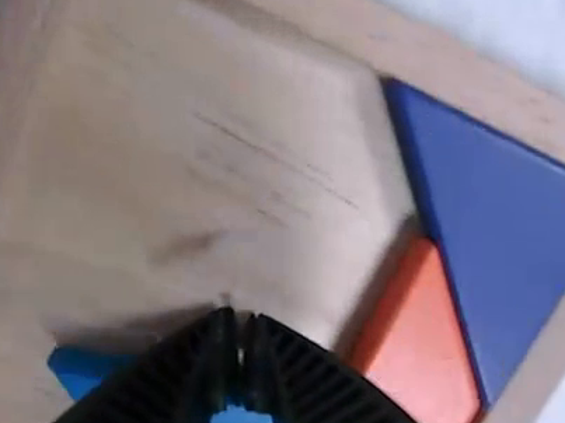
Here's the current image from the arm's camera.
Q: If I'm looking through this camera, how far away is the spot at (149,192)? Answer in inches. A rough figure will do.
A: Approximately 4 inches.
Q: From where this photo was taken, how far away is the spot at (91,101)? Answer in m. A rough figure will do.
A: Approximately 0.11 meters.
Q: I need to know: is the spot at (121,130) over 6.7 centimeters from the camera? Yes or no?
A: Yes.
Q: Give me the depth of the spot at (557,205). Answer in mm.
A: Approximately 114 millimeters.
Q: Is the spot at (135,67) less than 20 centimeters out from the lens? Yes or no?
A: Yes.
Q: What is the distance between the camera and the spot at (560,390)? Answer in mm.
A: Approximately 127 millimeters.
